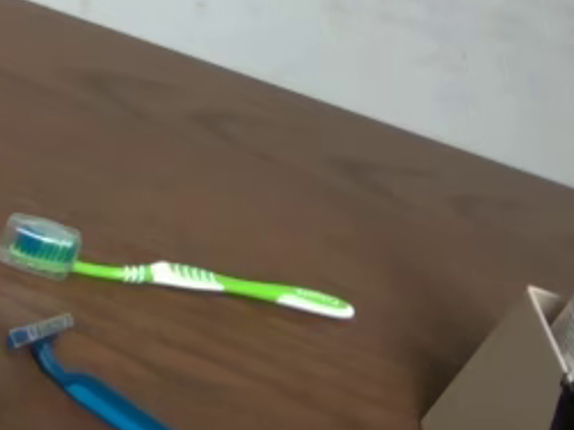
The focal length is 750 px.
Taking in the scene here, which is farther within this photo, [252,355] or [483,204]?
[483,204]

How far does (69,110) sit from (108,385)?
21.7 centimetres

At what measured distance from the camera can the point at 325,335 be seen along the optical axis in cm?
39.4

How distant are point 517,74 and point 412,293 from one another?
0.876 ft

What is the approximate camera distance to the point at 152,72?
0.550 m

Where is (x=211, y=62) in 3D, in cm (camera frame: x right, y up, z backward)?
(-6.3, 12.6, -60.7)

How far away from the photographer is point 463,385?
1.124 ft

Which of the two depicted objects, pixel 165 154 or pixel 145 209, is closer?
pixel 145 209

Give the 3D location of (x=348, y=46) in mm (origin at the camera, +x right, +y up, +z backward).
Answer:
(48, 137, -610)

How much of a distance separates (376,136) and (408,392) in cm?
27.9

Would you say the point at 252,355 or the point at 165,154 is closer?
the point at 252,355

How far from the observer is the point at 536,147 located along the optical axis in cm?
68.0

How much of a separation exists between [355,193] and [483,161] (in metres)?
0.188

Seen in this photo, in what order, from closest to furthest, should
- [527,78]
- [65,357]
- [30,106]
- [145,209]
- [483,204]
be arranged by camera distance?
[65,357] < [145,209] < [30,106] < [483,204] < [527,78]

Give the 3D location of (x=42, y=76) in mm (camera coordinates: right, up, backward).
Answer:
(-166, 94, -482)

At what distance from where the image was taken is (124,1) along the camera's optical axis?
0.571m

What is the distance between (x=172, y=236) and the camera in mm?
405

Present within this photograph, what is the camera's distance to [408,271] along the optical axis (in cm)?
47.8

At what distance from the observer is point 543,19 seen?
0.612 meters

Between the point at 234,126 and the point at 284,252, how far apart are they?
0.444ft

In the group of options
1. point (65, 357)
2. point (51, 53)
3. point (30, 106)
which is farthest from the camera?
point (51, 53)

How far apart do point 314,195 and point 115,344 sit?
0.212 m

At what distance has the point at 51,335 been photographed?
311 mm
